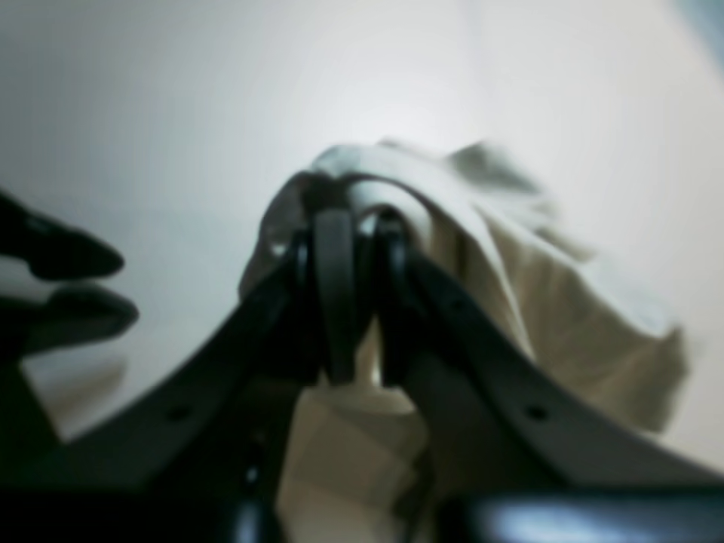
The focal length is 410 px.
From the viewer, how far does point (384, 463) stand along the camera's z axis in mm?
287

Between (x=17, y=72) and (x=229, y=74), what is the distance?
0.142 m

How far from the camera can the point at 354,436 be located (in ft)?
0.938

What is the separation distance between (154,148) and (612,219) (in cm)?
37.0

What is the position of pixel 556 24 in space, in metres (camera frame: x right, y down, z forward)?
(0.178, -0.226, 0.377)

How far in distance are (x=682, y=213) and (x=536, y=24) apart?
0.706 feet

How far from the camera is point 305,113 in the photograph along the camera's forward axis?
318 millimetres

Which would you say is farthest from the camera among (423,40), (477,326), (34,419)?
(423,40)

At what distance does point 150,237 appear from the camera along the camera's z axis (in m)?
0.282

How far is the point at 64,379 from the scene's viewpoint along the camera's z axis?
259 mm

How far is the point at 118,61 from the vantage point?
0.975 ft

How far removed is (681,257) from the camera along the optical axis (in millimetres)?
360

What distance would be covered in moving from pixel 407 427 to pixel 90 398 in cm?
20.9

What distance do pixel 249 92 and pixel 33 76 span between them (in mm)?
146

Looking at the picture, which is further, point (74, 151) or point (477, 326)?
point (74, 151)

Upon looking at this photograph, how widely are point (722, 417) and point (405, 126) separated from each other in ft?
1.165

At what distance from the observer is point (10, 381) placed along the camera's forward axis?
0.254 metres

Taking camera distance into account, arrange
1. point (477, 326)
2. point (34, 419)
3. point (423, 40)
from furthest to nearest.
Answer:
point (423, 40)
point (34, 419)
point (477, 326)

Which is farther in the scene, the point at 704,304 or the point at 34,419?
the point at 704,304

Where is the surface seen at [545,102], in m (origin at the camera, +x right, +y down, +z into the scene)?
(0.161, -0.148, 0.362)

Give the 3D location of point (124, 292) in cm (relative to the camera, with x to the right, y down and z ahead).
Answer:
(-15.7, 1.4, 27.3)

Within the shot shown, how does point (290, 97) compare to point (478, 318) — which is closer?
point (478, 318)

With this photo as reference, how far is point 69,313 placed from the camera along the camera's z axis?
0.660 feet
